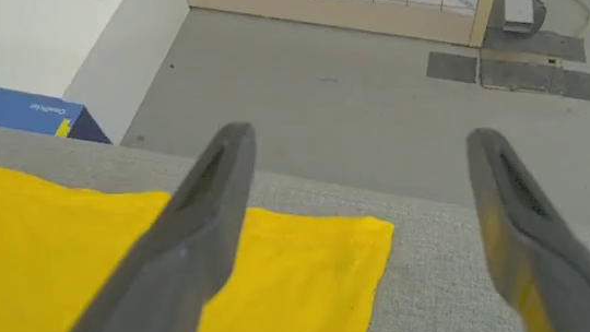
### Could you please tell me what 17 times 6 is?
17 times 6 is 102.

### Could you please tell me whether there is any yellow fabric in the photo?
Yes, there is yellow fabric in the photo.

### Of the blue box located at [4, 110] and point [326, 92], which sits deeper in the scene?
point [326, 92]

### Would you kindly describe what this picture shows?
A gripper's two dark grey fingers reach over a grey textured surface with a bright yellow cloth on it, with a blue box at the left and a grey floor beyond.

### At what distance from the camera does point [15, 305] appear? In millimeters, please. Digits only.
284

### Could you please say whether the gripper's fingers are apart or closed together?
The gripper's fingers are apart.

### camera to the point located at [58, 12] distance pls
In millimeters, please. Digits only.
695

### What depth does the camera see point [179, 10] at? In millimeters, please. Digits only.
856

